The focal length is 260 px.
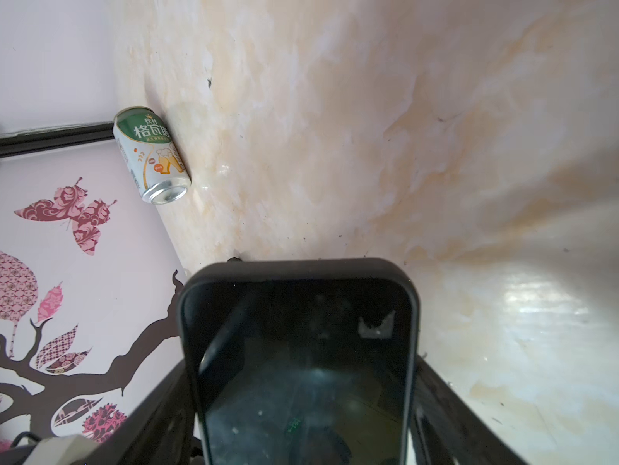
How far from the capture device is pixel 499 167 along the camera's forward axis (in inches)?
3.71

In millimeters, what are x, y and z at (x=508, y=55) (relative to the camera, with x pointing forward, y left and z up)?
(81, -62, 52)

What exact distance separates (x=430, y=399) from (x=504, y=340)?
6.0 centimetres

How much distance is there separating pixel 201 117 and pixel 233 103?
76 millimetres

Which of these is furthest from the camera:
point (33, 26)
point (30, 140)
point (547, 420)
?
point (30, 140)

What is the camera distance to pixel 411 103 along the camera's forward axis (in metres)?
0.11

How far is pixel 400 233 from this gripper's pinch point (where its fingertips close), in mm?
79

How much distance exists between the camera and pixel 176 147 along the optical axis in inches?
14.22

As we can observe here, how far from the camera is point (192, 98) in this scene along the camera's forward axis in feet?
0.87

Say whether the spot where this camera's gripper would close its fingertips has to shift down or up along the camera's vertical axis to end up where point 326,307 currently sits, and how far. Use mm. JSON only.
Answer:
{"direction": "up", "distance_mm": 26}

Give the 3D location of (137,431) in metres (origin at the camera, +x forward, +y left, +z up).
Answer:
(0.064, 0.042, -0.045)

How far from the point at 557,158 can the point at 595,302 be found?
4.6 cm

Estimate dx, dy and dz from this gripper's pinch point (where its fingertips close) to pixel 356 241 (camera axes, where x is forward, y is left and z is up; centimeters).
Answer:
(6.4, -3.3, 4.1)

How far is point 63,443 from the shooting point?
109 mm

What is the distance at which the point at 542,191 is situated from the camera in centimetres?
8.8

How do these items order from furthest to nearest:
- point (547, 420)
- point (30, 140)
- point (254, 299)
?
point (30, 140) → point (547, 420) → point (254, 299)

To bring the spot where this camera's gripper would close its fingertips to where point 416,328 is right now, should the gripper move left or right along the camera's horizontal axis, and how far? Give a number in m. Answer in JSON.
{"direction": "right", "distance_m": 0.035}

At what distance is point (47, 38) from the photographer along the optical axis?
1.424 ft

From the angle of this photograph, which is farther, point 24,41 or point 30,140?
point 30,140

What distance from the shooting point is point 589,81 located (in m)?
0.07

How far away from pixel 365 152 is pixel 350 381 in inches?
3.80

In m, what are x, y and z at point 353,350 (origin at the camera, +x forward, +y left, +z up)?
(0.080, -0.013, -0.033)

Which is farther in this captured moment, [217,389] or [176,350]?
[176,350]

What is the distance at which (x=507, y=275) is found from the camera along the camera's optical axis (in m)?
0.11

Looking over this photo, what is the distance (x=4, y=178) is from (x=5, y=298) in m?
0.26

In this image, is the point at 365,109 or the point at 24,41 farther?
the point at 24,41

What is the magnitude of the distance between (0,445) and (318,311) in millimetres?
817
